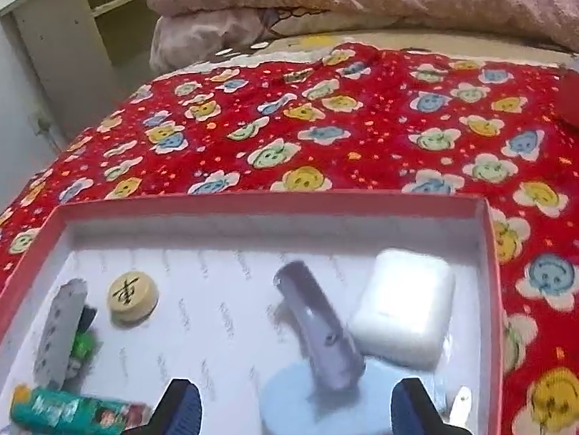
**Answer right or left: where is the shallow red box at column 493, row 296 relative to the white case at column 404, row 307 in the photo?**
Right

**Does the white case at column 404, row 307 come in wider than 9.6 centimetres?**
No

**Move the green battery, not the camera: which way, horizontally, gets it centred in the image?**
Right

**Please say whether the purple clip is too wide for gripper fingers that open to 3 centimetres.**
No

